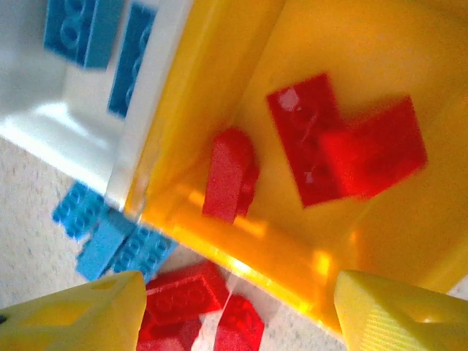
If a tape measure were stretched from the blue brick at (x=80, y=31) to the small red lego at (x=241, y=325), which way would it unroll in the image, right or left?
Right.
If a tool sweeps the blue brick at (x=80, y=31) leftward in the camera image, does the blue brick at (x=80, y=31) get closer to the small red lego at (x=241, y=325)?
No.
